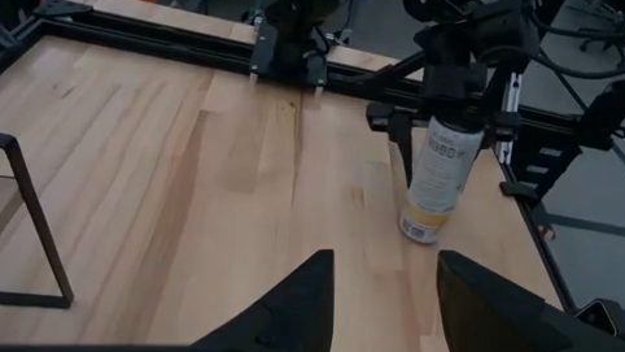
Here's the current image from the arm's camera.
Q1. How much distance separates the camera from pixel (206, 286)? No need to be exact.
A1. Around 412mm.

Q2. i need the depth for the canned beverage at (437, 182)
No need to be exact.
A2. It's about 459mm away.

Q3. Has pixel (337, 325) got more than 600mm of space between it and the camera? Write 1 for yes and 0 for no.
A3. 0

Q4. please estimate depth for pixel (173, 125)
No need to be exact.
A4. 581mm or so.

Q5. what's the real distance pixel (173, 125) to the canned beverage at (437, 182)
No need to be exact.
A5. They're about 353mm apart.

Q6. Report the depth value at pixel (23, 51). No need to be exact.
A6. Its depth is about 630mm.

Q7. Is pixel (398, 137) or pixel (590, 286) the nearer one?
A7. Pixel (398, 137), by the look of it.

